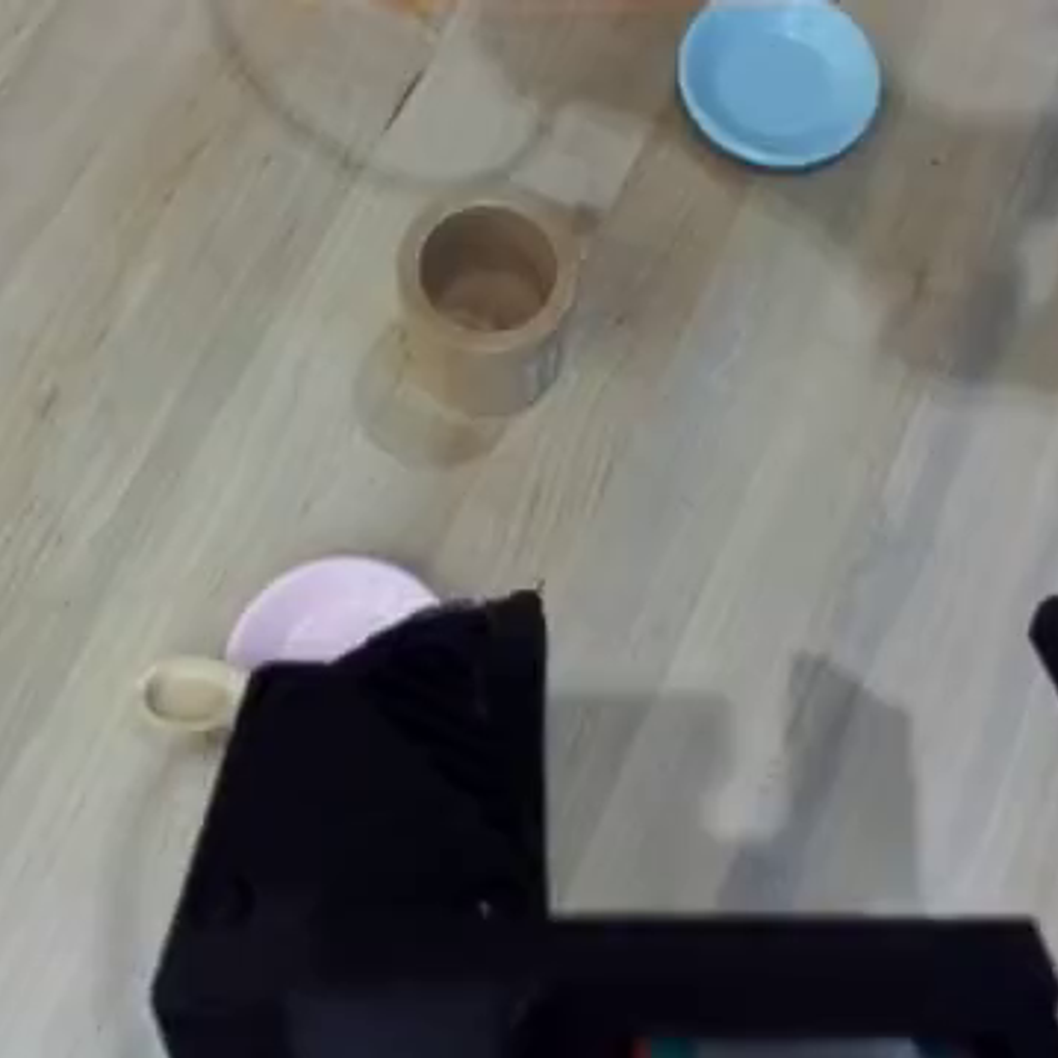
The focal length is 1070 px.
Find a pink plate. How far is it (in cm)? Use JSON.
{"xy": [337, 599], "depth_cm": 36.2}
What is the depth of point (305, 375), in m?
0.39
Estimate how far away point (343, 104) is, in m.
0.41
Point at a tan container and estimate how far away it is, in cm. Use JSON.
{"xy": [487, 249], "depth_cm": 36.0}
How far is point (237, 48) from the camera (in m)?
0.42
